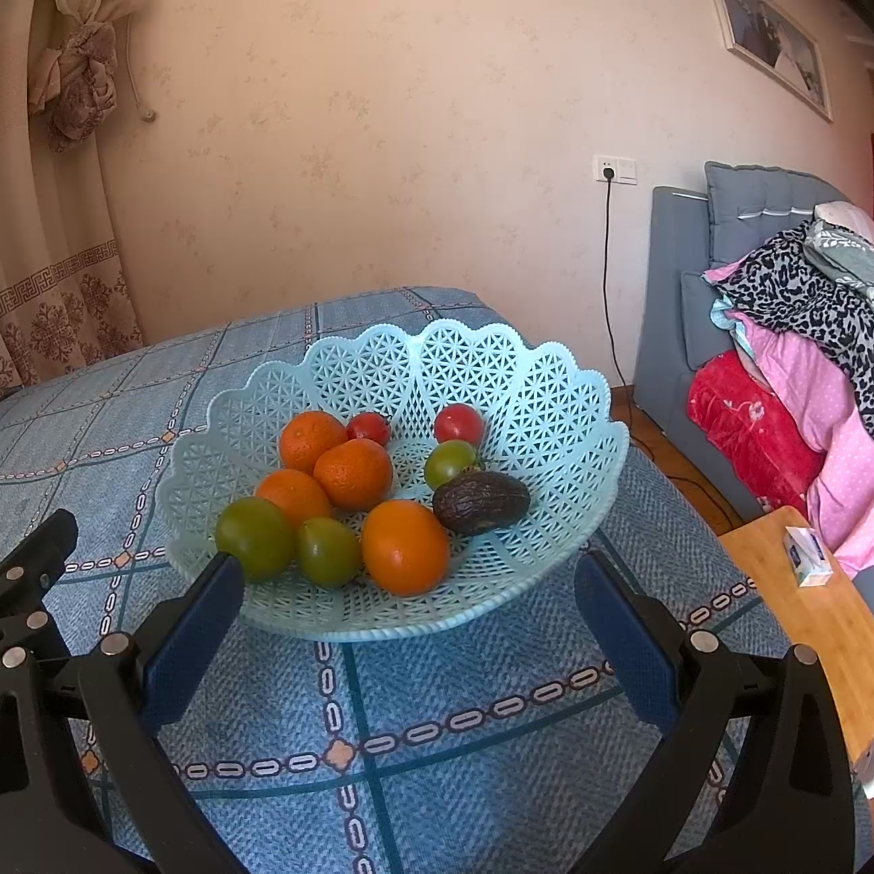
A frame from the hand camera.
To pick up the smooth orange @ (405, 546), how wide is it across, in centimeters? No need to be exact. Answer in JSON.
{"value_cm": 4}

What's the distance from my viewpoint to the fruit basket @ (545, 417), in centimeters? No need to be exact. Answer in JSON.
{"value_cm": 21}

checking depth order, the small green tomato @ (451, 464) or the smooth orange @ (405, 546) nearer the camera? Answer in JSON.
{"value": "smooth orange"}

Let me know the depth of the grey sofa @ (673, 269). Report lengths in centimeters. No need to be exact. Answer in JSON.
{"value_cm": 109}

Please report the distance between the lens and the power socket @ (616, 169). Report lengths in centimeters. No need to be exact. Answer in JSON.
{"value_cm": 100}

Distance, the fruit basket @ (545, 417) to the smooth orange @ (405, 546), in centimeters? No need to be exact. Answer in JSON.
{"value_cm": 11}

